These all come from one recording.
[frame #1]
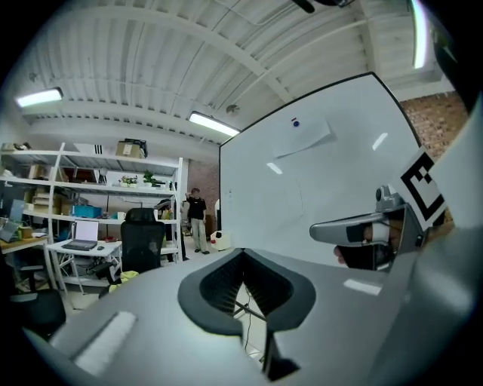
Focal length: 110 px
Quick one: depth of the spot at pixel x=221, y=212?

About 0.86 meters.

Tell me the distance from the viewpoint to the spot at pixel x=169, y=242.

About 1.64 meters.

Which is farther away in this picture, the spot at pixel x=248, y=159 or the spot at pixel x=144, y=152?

The spot at pixel x=144, y=152.

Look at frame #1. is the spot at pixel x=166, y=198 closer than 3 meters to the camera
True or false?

True.

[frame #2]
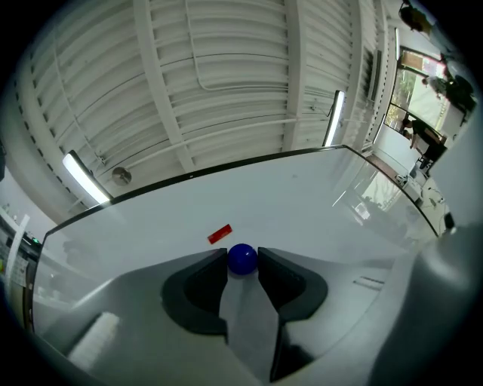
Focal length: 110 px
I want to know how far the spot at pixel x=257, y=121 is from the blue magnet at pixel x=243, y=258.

About 1.56 meters.

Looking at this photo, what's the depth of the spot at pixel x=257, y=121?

About 1.30 meters.

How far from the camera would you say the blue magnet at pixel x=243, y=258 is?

About 0.09 meters.

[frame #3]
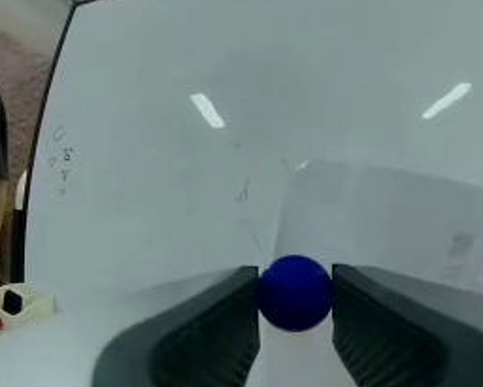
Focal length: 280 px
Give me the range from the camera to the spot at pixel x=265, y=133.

About 0.46 meters.

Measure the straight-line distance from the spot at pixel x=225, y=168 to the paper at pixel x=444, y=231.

About 0.36 meters.

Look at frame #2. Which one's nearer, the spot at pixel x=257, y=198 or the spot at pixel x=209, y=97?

The spot at pixel x=257, y=198.

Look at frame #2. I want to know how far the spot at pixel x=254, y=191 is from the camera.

About 0.16 meters.

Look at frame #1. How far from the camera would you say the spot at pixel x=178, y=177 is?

About 1.56 meters.

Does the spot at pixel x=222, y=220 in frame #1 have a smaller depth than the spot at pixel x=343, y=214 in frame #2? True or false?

False.

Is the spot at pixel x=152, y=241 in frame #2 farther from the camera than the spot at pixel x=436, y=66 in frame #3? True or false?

False.

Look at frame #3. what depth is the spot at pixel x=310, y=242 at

About 0.42 meters.

